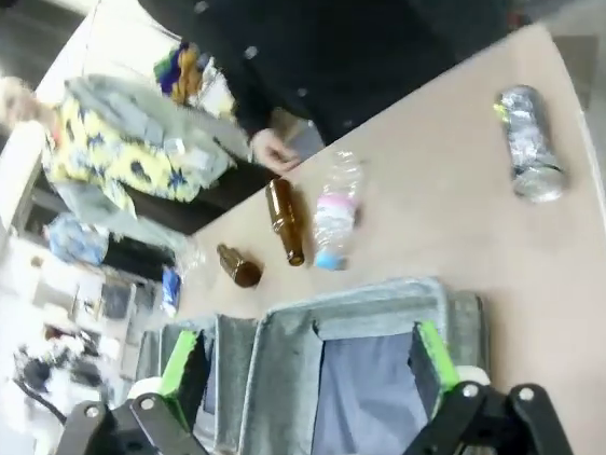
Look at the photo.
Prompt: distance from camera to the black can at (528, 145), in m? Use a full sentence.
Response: The distance from the camera to the black can at (528, 145) is 0.30 meters.

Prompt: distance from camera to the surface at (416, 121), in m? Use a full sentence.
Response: The distance from the camera to the surface at (416, 121) is 0.51 meters.

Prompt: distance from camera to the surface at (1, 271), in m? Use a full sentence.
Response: The distance from the camera to the surface at (1, 271) is 4.29 meters.

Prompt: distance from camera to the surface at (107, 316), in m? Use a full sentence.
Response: The distance from the camera to the surface at (107, 316) is 2.29 meters.

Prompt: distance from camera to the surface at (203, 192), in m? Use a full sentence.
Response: The distance from the camera to the surface at (203, 192) is 1.26 meters.

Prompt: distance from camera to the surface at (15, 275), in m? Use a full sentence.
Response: The distance from the camera to the surface at (15, 275) is 4.39 meters.

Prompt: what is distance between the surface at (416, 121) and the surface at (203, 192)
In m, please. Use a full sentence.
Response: Going straight from the surface at (416, 121) to the surface at (203, 192) covers 0.90 meters.

